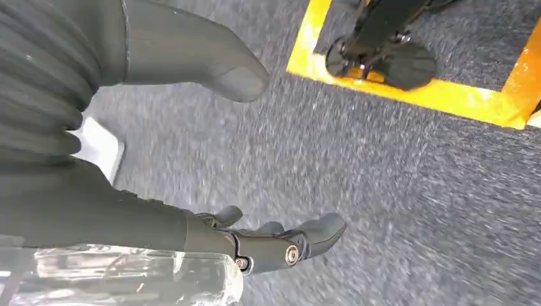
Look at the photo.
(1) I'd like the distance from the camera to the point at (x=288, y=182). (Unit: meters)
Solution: 0.723 meters
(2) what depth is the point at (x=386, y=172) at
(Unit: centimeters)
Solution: 61.1 centimeters
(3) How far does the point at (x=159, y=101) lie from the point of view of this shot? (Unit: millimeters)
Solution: 972 millimeters
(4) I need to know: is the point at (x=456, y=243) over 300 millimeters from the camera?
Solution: Yes
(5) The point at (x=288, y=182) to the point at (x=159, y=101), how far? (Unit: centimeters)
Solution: 56.6 centimeters
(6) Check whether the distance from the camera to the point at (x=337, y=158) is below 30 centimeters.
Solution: No
